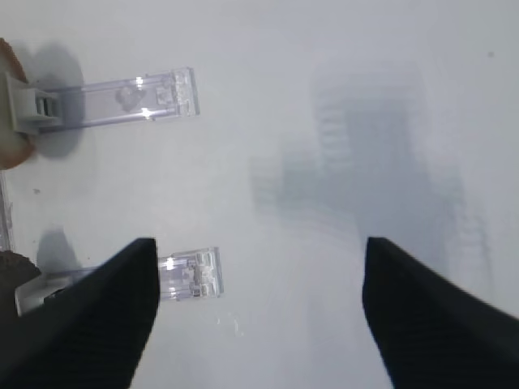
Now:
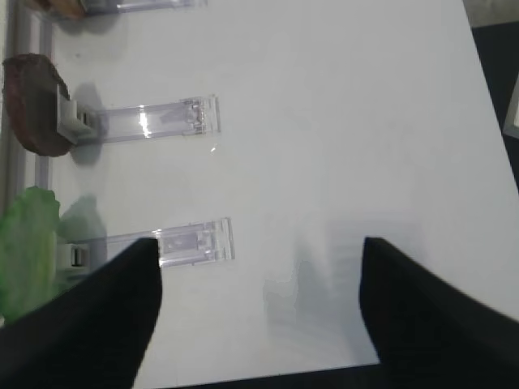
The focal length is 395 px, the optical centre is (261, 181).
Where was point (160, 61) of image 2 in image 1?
[143, 198]
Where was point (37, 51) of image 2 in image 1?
out of view
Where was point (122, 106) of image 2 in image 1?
[101, 261]
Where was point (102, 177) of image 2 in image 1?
hidden
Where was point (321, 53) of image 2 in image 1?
[348, 185]
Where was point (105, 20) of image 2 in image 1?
[63, 140]
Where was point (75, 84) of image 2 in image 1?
[39, 233]
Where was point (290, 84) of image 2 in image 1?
[308, 229]
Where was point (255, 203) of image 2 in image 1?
[266, 378]
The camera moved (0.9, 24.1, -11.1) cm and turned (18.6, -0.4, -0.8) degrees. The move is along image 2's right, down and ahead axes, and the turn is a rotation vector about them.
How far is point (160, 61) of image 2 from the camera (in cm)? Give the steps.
In image 1: (143, 198)
Lens distortion: small
Corrected for the turn = (143, 198) rotated by (-18.6, 0.4, 0.8) degrees = (137, 331)
Shift in y = 331 - 61 = 270 px
Pixels from centre = 331 - 181 = 150 px
Depth = (focal length · move down - pixels from centre · move ahead) / shift = (395 · 24.1 - 150 · (-11.1)) / 270 = (9519.5 - (-1665)) / 270 = 11184.5 / 270 = 41.4 cm
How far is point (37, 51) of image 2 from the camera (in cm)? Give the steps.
In image 1: out of view, so can't triangulate
Estimated depth ≈ 41.8 cm
